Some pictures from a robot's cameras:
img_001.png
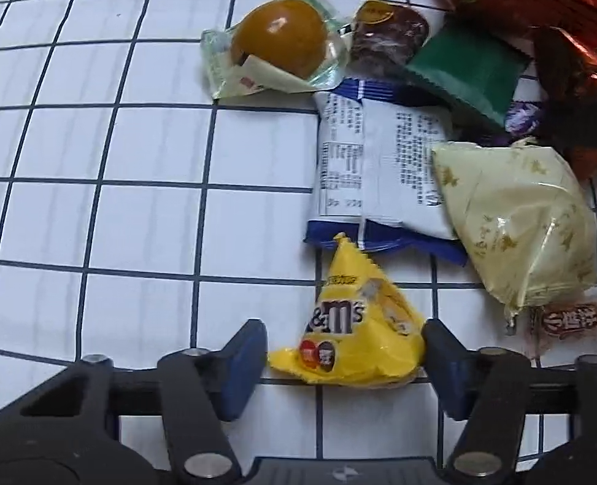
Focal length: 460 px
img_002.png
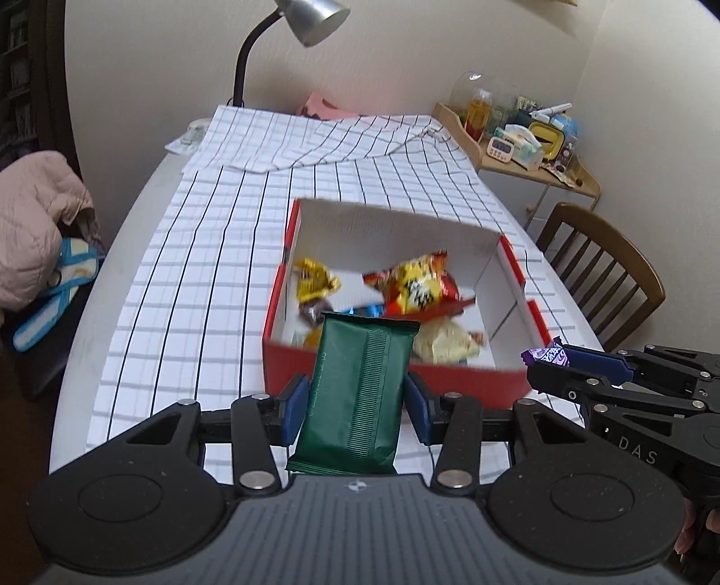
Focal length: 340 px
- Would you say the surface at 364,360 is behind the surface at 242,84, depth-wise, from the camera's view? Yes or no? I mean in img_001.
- No.
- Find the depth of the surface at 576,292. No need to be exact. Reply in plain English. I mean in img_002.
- The surface at 576,292 sits about 967 millimetres away.
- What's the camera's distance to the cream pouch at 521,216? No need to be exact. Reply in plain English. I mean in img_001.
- About 154 millimetres from the camera.
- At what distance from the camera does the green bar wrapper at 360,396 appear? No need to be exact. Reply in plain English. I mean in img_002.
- 149 millimetres from the camera.
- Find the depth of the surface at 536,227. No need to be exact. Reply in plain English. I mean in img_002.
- That's 1042 millimetres.
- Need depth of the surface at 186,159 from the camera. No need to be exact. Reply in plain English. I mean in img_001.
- Roughly 191 millimetres.
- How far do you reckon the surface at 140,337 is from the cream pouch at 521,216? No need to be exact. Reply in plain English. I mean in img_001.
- Approximately 151 millimetres.
